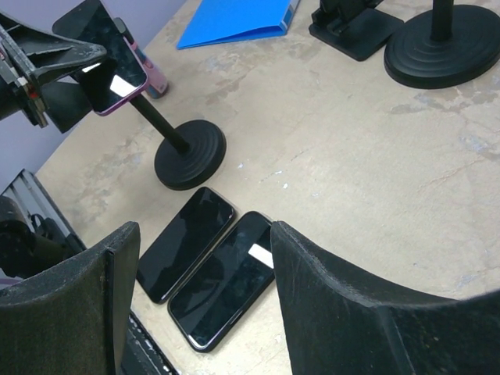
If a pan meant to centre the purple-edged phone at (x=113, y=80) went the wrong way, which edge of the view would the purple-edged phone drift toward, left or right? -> Left
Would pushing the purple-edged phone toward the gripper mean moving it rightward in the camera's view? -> Yes
